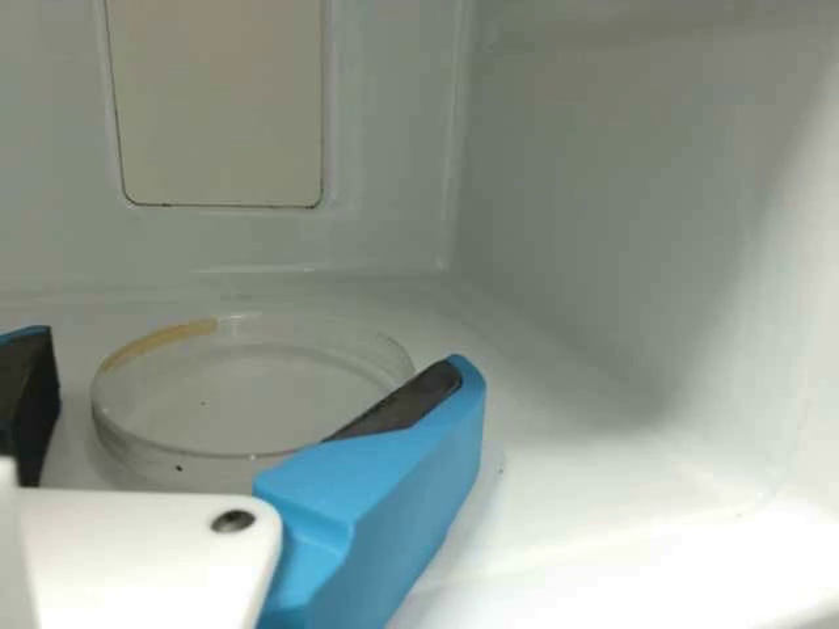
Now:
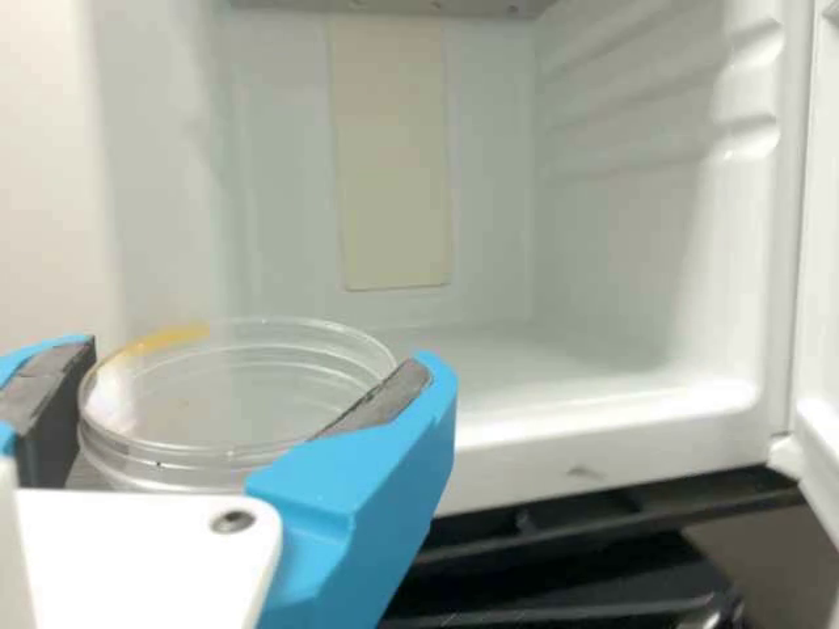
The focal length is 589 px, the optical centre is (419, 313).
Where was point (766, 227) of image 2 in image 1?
out of view
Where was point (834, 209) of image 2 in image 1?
out of view
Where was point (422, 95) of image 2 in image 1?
out of view
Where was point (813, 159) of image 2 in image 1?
out of view
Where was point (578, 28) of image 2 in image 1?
out of view
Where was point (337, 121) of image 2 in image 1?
out of view
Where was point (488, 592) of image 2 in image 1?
out of view
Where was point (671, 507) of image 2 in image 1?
out of view
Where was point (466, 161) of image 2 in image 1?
out of view
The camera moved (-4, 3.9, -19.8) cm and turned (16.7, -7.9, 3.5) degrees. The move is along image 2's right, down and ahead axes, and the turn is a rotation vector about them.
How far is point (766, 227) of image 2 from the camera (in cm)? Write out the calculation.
In image 1: out of view, so can't triangulate
Depth ≈ 29.1 cm
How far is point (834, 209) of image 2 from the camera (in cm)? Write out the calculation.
In image 1: out of view, so can't triangulate
Depth ≈ 25.5 cm
